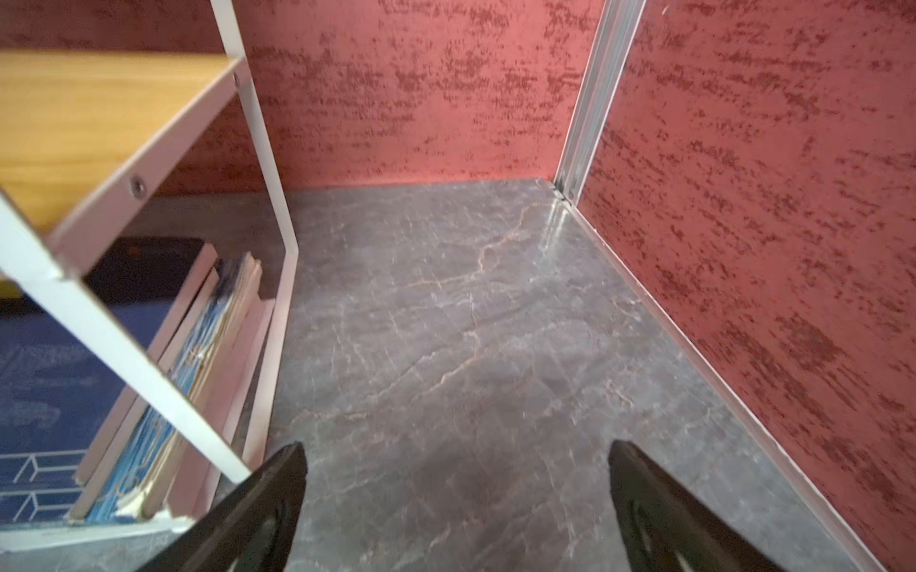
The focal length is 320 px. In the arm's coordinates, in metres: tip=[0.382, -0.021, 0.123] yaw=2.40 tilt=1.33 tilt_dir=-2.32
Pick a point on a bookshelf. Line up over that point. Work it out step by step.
Bookshelf: pixel (109, 117)
Where the gripper would land: (448, 560)
Error right in the image ≈ -0.144 m
Error up in the image ≈ 0.100 m
Image right, in the arm's axes = (cos(yaw), sin(yaw)) = (cos(2.40), sin(2.40)) = (-0.737, 0.675)
Image up, in the arm's axes = (-sin(yaw), cos(yaw)) = (-0.675, -0.737)
Move = error right × image right + error up × image up = -0.144 × (-0.737, 0.675) + 0.100 × (-0.675, -0.737) = (0.039, -0.171) m
New position = tip + move = (0.382, -0.021) + (0.039, -0.171) = (0.421, -0.192) m
Length of the move = √(0.039² + (-0.171)²) = 0.175 m
Lined up before moving (within 0.02 m)? 0.175 ≥ 0.02, so no
